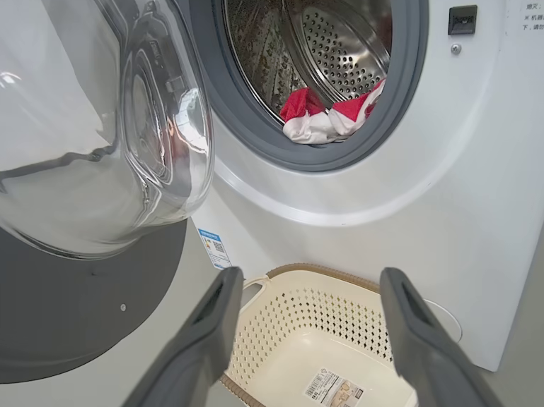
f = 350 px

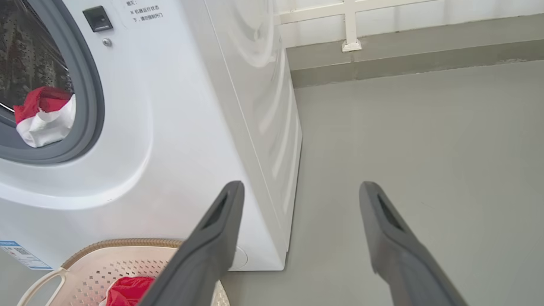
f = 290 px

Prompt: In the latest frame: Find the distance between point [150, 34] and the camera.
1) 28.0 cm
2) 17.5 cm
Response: 1

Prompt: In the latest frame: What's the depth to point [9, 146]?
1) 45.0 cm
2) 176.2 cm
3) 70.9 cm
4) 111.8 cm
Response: 1

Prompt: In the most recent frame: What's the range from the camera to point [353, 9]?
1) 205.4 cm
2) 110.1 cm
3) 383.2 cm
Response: 2

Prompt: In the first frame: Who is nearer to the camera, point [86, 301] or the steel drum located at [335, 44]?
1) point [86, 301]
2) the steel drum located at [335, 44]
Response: 1

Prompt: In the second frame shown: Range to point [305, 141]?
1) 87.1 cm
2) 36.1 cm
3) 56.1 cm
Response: 1

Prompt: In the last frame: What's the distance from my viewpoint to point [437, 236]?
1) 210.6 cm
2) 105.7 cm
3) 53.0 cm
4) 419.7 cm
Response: 3

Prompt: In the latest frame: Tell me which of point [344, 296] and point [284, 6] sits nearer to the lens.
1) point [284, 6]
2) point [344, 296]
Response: 2

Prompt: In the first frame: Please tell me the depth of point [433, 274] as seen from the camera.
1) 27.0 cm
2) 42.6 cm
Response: 2

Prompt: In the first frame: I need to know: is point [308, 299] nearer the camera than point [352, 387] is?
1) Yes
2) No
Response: 2

